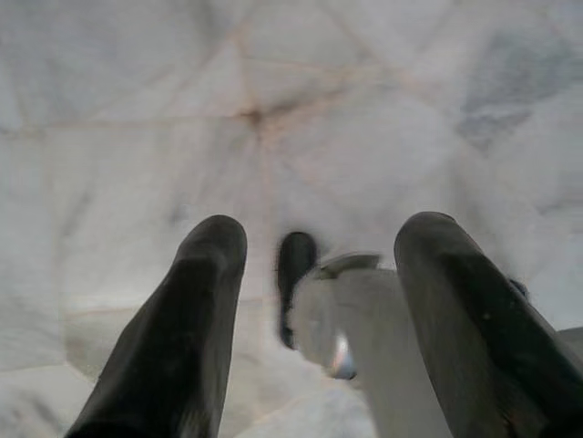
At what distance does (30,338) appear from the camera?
621 mm

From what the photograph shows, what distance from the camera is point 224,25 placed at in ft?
2.006

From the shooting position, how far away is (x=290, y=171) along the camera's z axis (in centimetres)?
63.1

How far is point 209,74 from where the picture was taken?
2.017ft

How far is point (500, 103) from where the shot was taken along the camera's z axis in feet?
2.137

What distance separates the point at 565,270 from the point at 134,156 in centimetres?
79.6

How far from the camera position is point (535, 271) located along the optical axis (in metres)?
0.664

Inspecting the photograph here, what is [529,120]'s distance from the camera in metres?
0.657

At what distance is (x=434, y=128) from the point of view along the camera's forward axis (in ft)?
2.116

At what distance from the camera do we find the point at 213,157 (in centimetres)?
62.6

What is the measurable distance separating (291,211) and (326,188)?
0.073 meters

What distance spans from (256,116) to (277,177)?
0.362 ft

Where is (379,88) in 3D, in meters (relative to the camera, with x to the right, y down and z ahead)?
(0.152, -0.228, 0.635)

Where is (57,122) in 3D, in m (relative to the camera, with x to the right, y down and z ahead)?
(-0.389, -0.161, 0.600)

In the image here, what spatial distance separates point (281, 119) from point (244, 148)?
0.080 metres

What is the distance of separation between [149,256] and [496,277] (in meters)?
0.627

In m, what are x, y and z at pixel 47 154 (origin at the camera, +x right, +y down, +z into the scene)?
(-0.405, -0.108, 0.601)

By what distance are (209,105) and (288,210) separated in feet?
0.731
